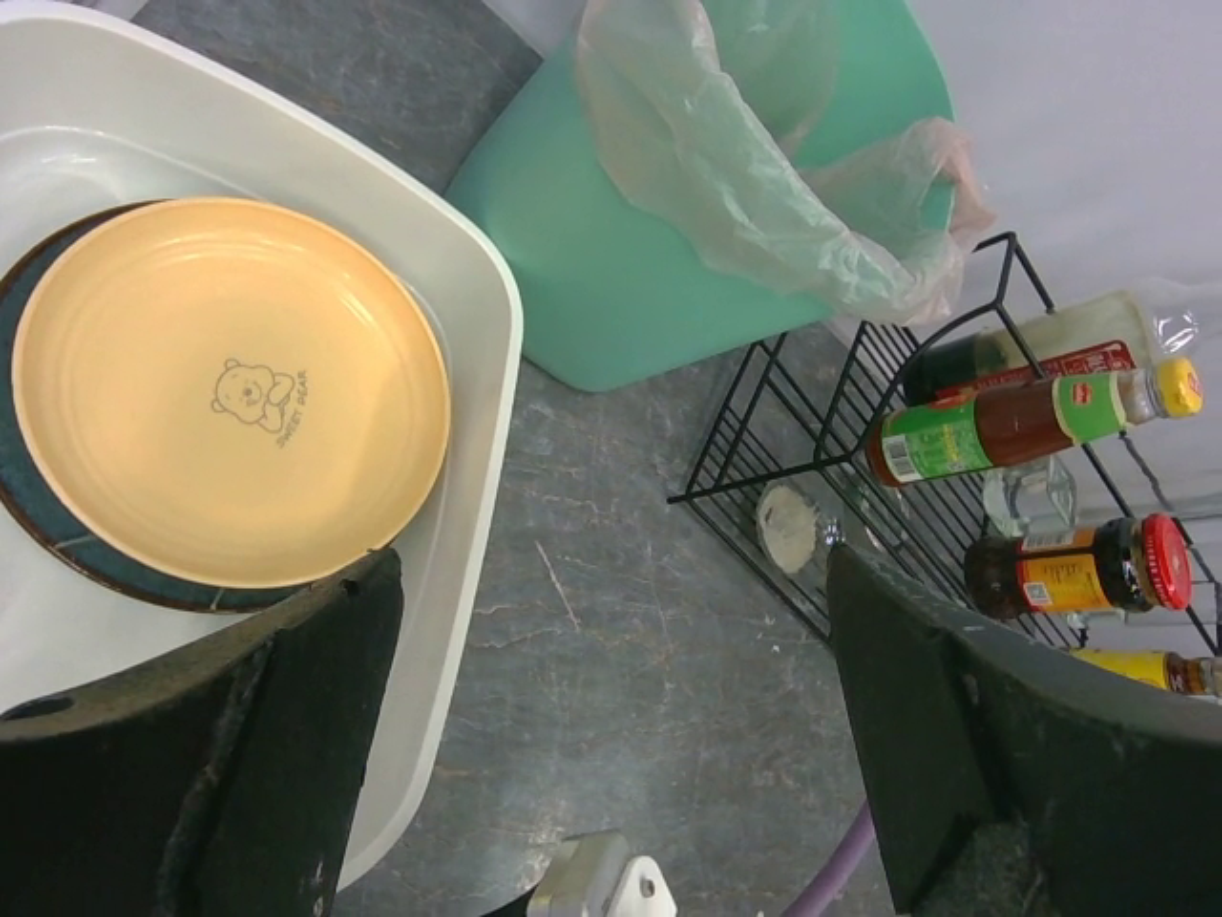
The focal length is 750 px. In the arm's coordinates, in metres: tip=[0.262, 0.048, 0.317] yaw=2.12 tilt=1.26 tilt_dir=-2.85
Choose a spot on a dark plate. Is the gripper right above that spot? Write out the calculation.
Dark plate: at (46, 526)
Spot straight below the gripper: (243, 639)
Error right in the image ≈ -0.090 m
Error up in the image ≈ 0.041 m
Image right, in the arm's axes = (cos(yaw), sin(yaw)) = (cos(2.12), sin(2.12)) = (-0.522, 0.853)
Image up, in the arm's axes = (-sin(yaw), cos(yaw)) = (-0.853, -0.522)
Move = error right × image right + error up × image up = -0.090 × (-0.522, 0.853) + 0.041 × (-0.853, -0.522) = (0.012, -0.098) m
Goal = tip + move = (0.262, 0.048) + (0.012, -0.098) = (0.274, -0.050) m
Distance to move = √(0.012² + (-0.098)²) = 0.099 m
Lined up (within 0.02 m)? 0.099 ≥ 0.02, so no
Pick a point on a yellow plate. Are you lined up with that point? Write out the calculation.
Yellow plate: at (230, 383)
Spot straight below the gripper: (243, 639)
Error right in the image ≈ -0.028 m
Error up in the image ≈ 0.126 m
Image right, in the arm's axes = (cos(yaw), sin(yaw)) = (cos(2.12), sin(2.12)) = (-0.522, 0.853)
Image up, in the arm's axes = (-sin(yaw), cos(yaw)) = (-0.853, -0.522)
Move = error right × image right + error up × image up = -0.028 × (-0.522, 0.853) + 0.126 × (-0.853, -0.522) = (-0.093, -0.090) m
Goal = tip + move = (0.262, 0.048) + (-0.093, -0.090) = (0.169, -0.042) m
Distance to move = √((-0.093)² + (-0.090)²) = 0.129 m
Lined up (within 0.02 m)? 0.129 ≥ 0.02, so no
